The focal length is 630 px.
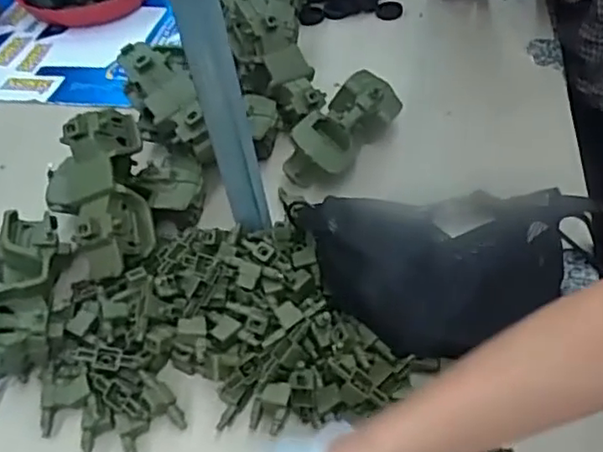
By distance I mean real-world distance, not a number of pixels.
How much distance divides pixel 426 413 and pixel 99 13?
0.944 meters

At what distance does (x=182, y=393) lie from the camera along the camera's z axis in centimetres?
60.2

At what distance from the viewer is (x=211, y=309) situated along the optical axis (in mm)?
635

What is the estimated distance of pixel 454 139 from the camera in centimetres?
84.0

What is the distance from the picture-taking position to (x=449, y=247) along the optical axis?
58.5 centimetres

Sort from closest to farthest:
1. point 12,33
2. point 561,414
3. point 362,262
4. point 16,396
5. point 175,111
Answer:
1. point 561,414
2. point 362,262
3. point 16,396
4. point 175,111
5. point 12,33

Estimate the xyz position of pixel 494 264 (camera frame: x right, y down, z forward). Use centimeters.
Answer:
(18.0, 3.6, 58.0)

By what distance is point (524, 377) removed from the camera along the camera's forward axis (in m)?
0.376

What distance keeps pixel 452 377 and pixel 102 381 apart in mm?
342

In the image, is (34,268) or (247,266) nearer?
(247,266)

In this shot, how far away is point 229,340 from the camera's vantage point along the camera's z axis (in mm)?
613

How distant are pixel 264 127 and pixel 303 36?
30.0cm

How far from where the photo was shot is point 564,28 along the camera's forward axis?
38.41 inches

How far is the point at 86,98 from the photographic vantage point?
3.148 feet

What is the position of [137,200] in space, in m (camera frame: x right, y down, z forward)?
(-0.177, -0.029, 0.700)

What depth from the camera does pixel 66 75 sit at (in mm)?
1010

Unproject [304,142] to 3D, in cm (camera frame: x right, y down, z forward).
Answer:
(0.5, -9.8, 73.9)

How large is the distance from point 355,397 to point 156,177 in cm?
33.8

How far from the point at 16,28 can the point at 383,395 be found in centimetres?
94.0

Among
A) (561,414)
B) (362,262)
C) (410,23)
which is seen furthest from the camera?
(410,23)

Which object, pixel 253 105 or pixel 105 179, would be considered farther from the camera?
pixel 253 105

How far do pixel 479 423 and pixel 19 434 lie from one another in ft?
1.384

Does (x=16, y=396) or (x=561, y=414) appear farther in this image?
(x=16, y=396)
